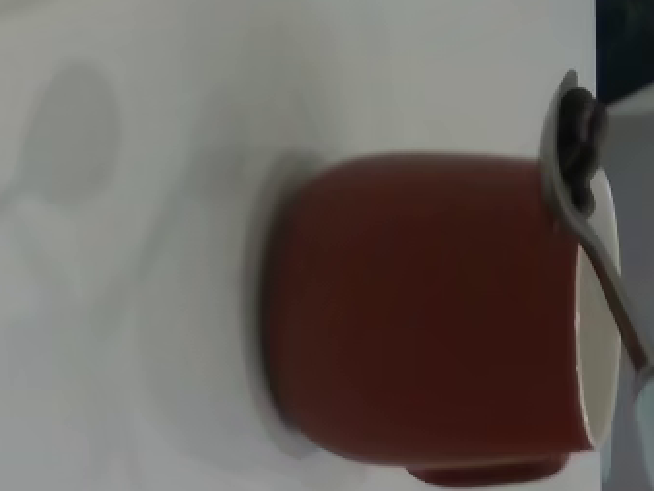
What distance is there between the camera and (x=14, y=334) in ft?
0.75

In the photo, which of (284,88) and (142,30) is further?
(284,88)

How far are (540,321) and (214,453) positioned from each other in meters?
0.09

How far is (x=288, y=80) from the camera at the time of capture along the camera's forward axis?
1.179 ft

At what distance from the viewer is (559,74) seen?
0.78 m

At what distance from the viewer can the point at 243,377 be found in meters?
0.32

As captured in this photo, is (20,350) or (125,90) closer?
(20,350)

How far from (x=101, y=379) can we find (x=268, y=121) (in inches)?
4.48

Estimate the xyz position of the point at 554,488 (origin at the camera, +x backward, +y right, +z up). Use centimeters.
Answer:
(-73.3, 14.1, -15.1)

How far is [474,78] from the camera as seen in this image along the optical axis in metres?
0.57

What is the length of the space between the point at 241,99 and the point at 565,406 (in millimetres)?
120

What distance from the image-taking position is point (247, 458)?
32.2 centimetres

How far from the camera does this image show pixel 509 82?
64.4 cm

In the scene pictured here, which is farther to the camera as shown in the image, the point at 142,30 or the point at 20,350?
the point at 142,30

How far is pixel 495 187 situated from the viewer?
0.32 m

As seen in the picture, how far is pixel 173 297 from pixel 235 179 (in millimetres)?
48

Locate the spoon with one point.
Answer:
(608, 276)

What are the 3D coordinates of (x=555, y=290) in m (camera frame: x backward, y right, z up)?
(-0.295, 0.057, -0.011)

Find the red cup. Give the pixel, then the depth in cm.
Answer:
(427, 309), 30.3 cm
